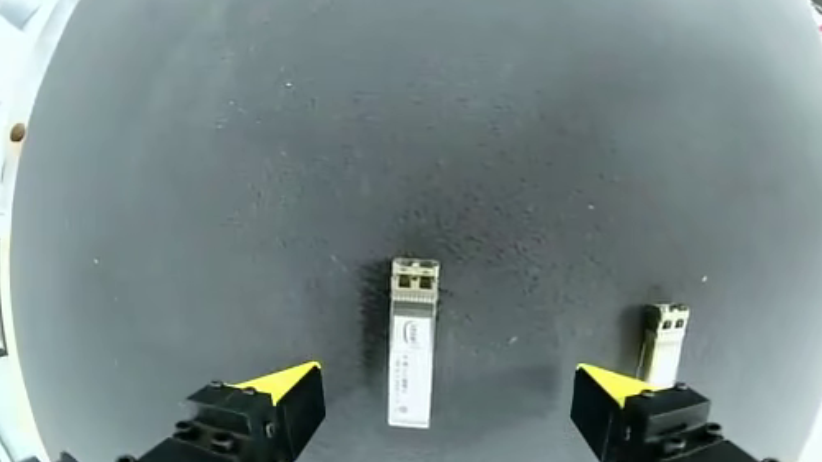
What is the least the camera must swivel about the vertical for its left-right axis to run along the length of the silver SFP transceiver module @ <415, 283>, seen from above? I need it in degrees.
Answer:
86
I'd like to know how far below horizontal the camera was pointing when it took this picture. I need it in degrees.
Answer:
85
